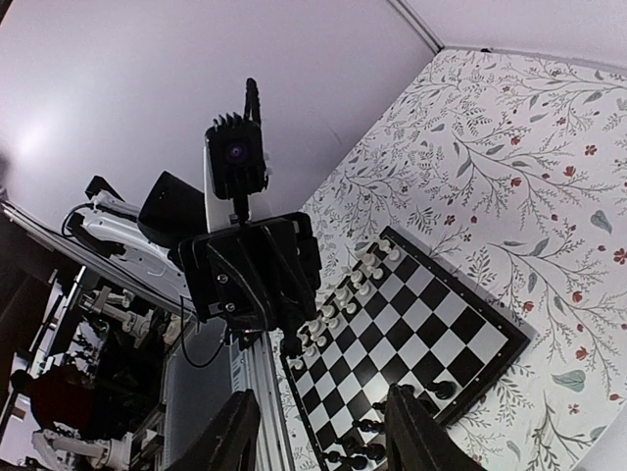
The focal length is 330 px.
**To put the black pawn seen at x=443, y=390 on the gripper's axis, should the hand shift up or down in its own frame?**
The gripper should go down.

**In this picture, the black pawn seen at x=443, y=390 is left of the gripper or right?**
Easy: right.

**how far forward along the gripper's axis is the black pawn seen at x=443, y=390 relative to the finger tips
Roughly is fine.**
I'd say 13 cm.

